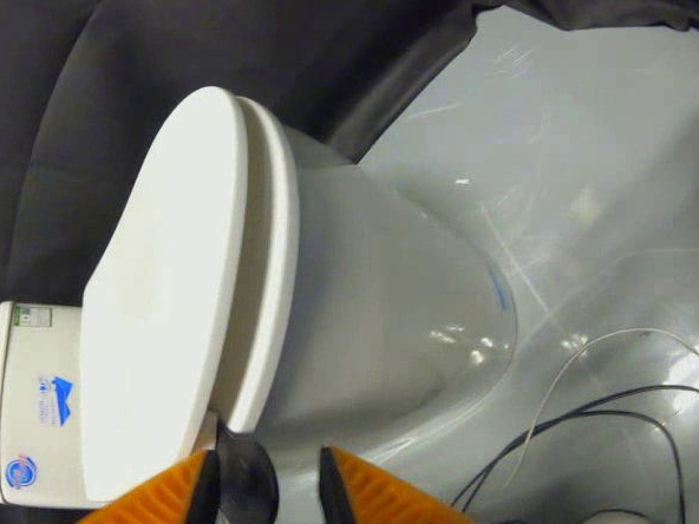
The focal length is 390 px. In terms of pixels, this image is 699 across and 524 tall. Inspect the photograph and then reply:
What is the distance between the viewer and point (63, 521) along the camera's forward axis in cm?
68.1

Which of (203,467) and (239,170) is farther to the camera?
(239,170)

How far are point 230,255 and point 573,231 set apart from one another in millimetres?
472

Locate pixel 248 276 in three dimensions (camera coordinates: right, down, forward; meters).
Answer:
(-0.043, 0.007, 0.161)

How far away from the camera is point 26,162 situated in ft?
1.583

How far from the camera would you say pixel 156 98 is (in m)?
0.532

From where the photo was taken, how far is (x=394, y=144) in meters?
0.729

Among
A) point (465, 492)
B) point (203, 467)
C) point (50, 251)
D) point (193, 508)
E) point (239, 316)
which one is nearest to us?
point (193, 508)

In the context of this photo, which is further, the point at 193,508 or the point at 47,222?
the point at 47,222

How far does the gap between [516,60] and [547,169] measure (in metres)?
0.275

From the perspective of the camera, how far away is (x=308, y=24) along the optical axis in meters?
0.543

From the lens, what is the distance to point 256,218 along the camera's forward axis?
0.558 ft

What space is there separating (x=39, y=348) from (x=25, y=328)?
0.046 m

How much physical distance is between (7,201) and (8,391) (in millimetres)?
423

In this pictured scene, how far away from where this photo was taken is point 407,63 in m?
0.671

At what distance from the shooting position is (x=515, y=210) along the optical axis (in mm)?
531

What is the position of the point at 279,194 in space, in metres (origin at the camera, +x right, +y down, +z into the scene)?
(-0.031, -0.036, 0.173)

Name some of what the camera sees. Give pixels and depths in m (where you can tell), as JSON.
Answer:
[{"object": "tank", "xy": [27, 404], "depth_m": 0.343}, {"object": "black cloth wall", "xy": [33, 97], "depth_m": 0.411}, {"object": "seat", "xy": [263, 274]}]
